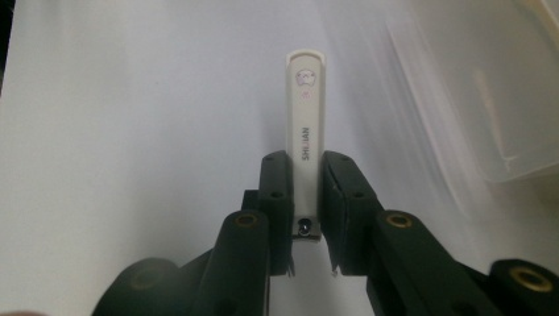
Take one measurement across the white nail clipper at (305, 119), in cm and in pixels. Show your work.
True span ≈ 5.9 cm
Edge pixels: (305, 50), (305, 238)
Span in the image = 238 - 50 = 188 px
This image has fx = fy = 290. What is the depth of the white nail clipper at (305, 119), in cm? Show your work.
Depth = focal length × true span / span in the image = 290 × 5.9 / 188 = 9.1 cm
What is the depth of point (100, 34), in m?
0.192
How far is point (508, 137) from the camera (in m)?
0.151
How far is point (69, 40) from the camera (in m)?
0.191
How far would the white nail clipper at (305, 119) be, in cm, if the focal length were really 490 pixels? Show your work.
Depth = focal length × true span / span in the image = 490 × 5.9 / 188 = 15.4 cm
